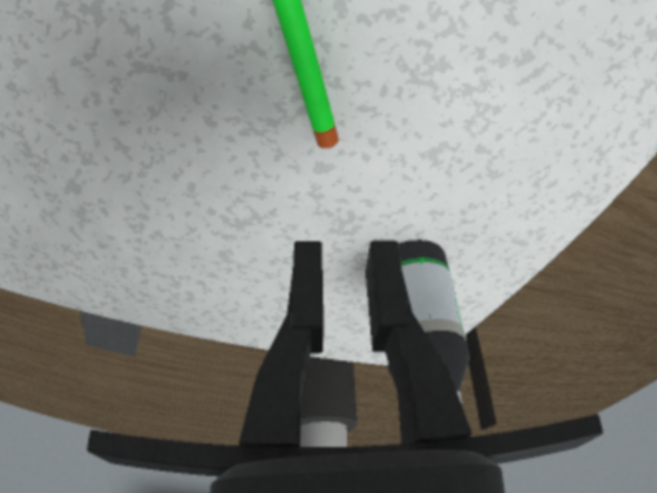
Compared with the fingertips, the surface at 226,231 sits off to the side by 0.06 m to the left.
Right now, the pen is 0.09 m from the gripper tips.
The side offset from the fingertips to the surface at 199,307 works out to 0.10 m to the left.
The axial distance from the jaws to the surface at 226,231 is 0.09 m.
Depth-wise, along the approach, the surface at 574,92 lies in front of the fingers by 0.09 m.
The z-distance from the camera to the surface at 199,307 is 0.33 m.
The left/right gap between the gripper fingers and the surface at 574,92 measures 0.12 m to the right.
